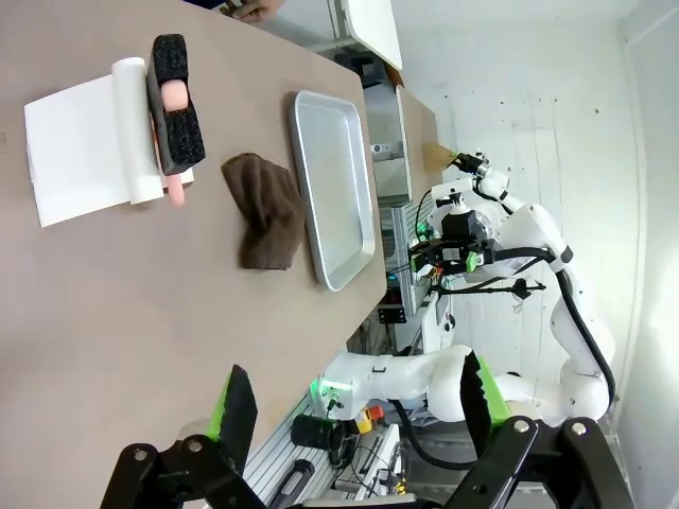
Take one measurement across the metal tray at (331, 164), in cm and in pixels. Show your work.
True size ≈ 37.2 cm
Edge pixels: (320, 95), (349, 281)
Apparent size = sqrt((349 - 320)^2 + (281 - 95)^2) = 188 px
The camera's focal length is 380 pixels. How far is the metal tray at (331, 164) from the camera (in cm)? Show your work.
Depth = focal length * true size / apparent size = 380 * 37.2 / 188 = 75.2 cm
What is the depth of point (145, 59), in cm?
32.3
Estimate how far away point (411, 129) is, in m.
2.032
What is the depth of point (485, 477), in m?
0.079
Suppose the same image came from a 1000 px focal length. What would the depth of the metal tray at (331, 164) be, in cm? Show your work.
Depth = focal length * true size / apparent size = 1000 * 37.2 / 188 = 197.9 cm
